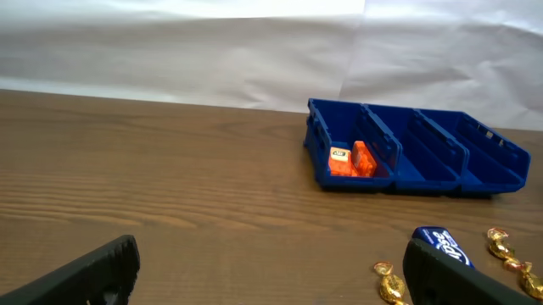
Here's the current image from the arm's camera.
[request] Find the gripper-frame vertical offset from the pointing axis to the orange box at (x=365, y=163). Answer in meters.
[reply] down 0.114 meters
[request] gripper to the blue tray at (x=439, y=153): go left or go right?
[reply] right
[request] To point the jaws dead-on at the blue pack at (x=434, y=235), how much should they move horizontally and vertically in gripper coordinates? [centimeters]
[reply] right 18.0 centimeters / down 14.7 centimeters
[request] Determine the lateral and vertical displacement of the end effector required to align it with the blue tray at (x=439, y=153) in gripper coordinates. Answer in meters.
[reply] right 0.245 meters / down 0.113 meters
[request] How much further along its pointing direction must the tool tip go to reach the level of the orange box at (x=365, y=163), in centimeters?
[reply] 28.1 centimeters
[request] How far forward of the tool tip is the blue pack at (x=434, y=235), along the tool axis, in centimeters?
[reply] 17.5 centimeters
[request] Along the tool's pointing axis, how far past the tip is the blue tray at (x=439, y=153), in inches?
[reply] 12.5 inches
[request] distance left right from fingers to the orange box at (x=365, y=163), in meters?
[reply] right 0.124 meters
